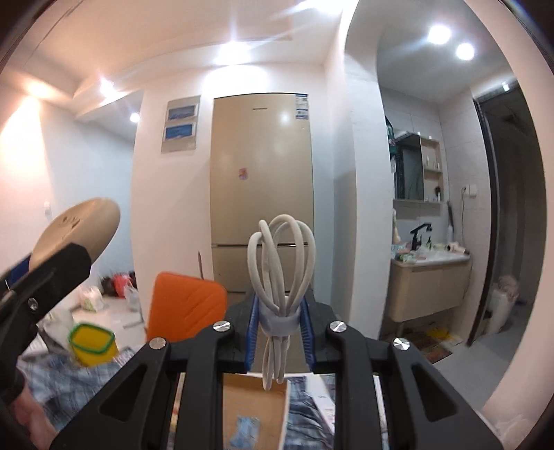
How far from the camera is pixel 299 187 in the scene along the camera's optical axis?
3.398 ft

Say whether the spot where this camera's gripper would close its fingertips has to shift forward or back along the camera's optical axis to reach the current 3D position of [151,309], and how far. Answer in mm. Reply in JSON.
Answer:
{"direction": "forward", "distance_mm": 557}

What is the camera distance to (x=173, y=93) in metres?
1.466

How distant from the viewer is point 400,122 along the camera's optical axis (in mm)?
1502

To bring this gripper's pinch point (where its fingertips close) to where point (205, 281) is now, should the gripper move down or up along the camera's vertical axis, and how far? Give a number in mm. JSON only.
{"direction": "down", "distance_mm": 127}

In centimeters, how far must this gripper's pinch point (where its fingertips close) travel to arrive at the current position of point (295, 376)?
43.3

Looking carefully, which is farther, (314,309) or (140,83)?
(140,83)

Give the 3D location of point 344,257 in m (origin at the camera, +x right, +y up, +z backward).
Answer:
(0.444, -0.168, -1.337)

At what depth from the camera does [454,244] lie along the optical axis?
132.4cm

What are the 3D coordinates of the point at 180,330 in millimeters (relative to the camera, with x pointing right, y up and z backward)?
(-340, -352, -642)

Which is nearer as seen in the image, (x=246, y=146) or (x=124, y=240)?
(x=246, y=146)

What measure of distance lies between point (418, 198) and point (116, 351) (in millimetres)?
2054

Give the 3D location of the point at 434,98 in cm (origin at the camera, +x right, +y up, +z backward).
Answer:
(161.2, 135.8, -138.9)

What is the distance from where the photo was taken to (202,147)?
1515 millimetres

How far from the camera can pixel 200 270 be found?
4.457ft

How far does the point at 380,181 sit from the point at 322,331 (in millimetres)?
1233

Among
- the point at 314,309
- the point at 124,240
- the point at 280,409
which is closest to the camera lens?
the point at 314,309

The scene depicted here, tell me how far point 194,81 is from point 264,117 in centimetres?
111.4

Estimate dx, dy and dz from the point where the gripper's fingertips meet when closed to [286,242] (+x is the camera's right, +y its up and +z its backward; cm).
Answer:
(5.0, -1.8, -93.8)

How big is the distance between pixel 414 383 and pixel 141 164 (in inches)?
79.19

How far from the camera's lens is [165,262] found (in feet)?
5.205

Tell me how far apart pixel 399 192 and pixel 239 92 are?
155.6 centimetres

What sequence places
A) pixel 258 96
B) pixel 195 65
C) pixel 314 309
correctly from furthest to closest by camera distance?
pixel 195 65 → pixel 258 96 → pixel 314 309

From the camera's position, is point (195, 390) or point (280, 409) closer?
point (195, 390)

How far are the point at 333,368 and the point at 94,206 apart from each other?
0.136 meters

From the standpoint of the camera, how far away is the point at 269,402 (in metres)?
0.334

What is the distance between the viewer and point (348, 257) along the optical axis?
1.261 metres
